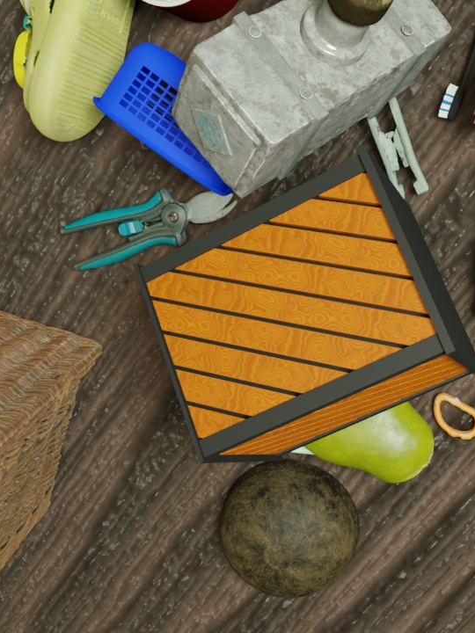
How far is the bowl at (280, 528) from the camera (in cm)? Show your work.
Edges: (218, 528), (358, 528)
Real size ~ 11.7 cm
Apparent size = 358 - 218 = 140 px
Focal length ~ 810 px
Distance = focal length * real size / apparent size = 810 * 11.7 / 140 = 67.7 cm
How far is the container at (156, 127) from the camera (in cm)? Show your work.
Edges: (102, 94), (232, 191)
Real size ~ 11.8 cm
Apparent size = sqrt((232 - 102)**2 + (191 - 94)**2) = 162 px
Distance = focal length * real size / apparent size = 810 * 11.8 / 162 = 59.0 cm
